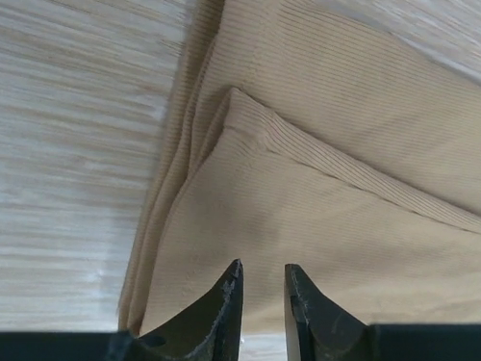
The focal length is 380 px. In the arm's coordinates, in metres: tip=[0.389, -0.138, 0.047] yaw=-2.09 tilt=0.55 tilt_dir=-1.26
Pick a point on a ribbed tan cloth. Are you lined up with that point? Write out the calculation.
Ribbed tan cloth: pixel (327, 151)
Spot straight below the gripper: (241, 233)
Error right in the image ≈ 0.041 m
Error up in the image ≈ 0.035 m
Image right, in the arm's axes = (cos(yaw), sin(yaw)) = (cos(-2.09), sin(-2.09)) = (-0.496, -0.868)
Image up, in the arm's axes = (-sin(yaw), cos(yaw)) = (0.868, -0.496)
Move = error right · image right + error up · image up = 0.041 · (-0.496, -0.868) + 0.035 · (0.868, -0.496) = (0.010, -0.053) m
New position = tip + move = (0.389, -0.138) + (0.010, -0.053) = (0.399, -0.191) m
Distance to move = √(0.010² + (-0.053)²) = 0.054 m
Lined up (within 0.02 m)? 0.054 ≥ 0.02, so no
